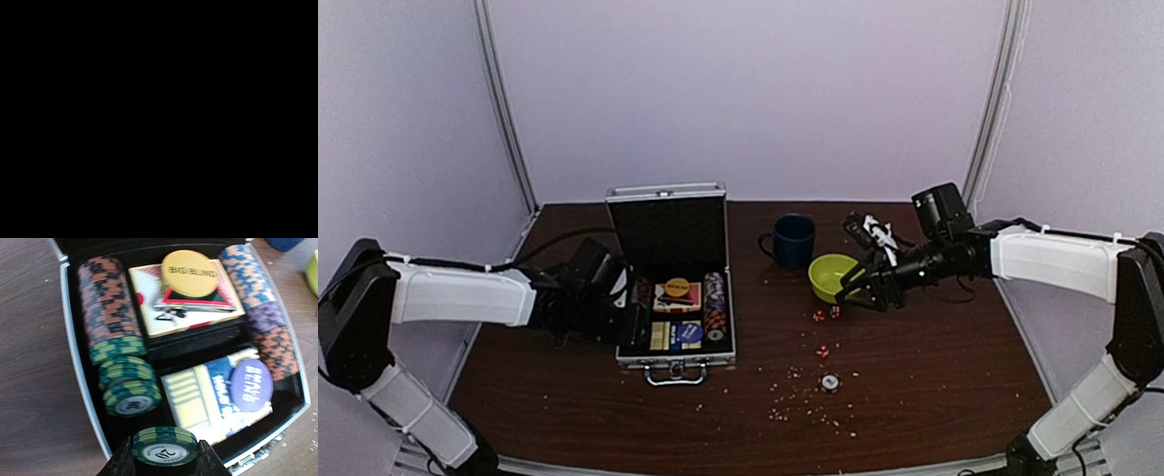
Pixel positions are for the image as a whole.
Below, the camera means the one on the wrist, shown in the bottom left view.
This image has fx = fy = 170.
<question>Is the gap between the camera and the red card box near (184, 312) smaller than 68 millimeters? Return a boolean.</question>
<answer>false</answer>
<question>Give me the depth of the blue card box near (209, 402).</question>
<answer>Depth: 123 millimeters.</answer>
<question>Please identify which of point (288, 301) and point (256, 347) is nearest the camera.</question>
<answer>The closer one is point (256, 347).</answer>
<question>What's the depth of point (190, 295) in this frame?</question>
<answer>Its depth is about 121 millimeters.</answer>
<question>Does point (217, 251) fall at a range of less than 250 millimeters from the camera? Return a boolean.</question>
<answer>true</answer>
